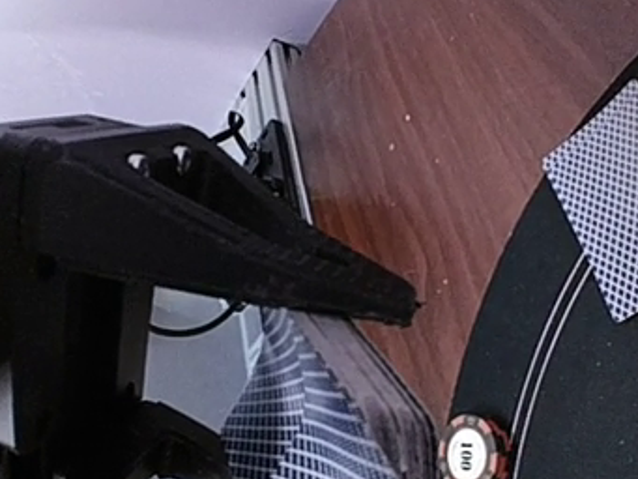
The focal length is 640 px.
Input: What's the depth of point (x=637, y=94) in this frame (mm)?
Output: Looks like 251 mm.
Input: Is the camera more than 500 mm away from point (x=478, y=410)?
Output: No.
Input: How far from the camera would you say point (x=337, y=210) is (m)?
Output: 0.459 m from the camera.
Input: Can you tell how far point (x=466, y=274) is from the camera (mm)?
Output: Close to 327 mm.
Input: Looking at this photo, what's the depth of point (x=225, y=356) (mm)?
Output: 566 mm, roughly.
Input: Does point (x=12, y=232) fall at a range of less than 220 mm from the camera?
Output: Yes.
